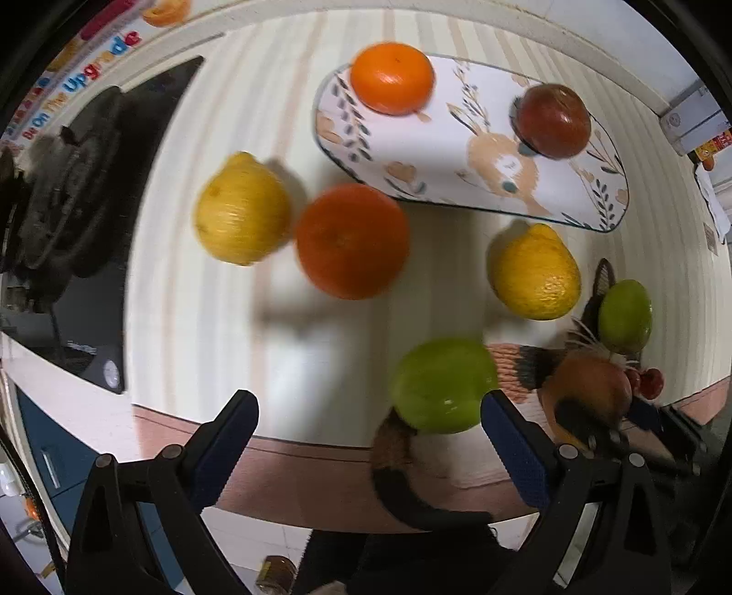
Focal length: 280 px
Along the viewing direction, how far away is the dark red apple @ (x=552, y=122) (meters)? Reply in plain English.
The dark red apple @ (x=552, y=122) lies at roughly 0.132 m from the camera.
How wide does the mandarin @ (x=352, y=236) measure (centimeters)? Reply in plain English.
The width of the mandarin @ (x=352, y=236) is 5.9 cm.
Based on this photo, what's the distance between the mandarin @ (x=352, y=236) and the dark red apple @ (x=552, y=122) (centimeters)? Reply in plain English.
In the real scene, the mandarin @ (x=352, y=236) and the dark red apple @ (x=552, y=122) are separated by 16.9 cm, point to point.
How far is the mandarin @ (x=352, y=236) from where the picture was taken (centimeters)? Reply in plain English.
Relative to the camera, the mandarin @ (x=352, y=236) sits at a depth of 13.0 cm.
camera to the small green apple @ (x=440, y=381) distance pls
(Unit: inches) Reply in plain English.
The depth of the small green apple @ (x=440, y=381) is 5.3 in.
